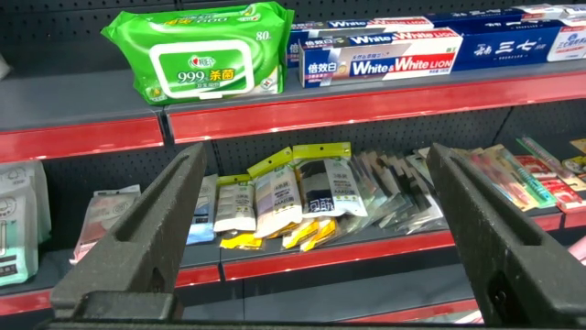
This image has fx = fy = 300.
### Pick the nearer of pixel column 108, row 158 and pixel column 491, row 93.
pixel column 491, row 93

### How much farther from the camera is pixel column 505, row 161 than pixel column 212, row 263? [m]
around 0.185 m

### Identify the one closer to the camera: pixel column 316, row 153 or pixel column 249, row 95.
pixel column 249, row 95

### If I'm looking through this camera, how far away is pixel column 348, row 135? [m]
around 0.859 m

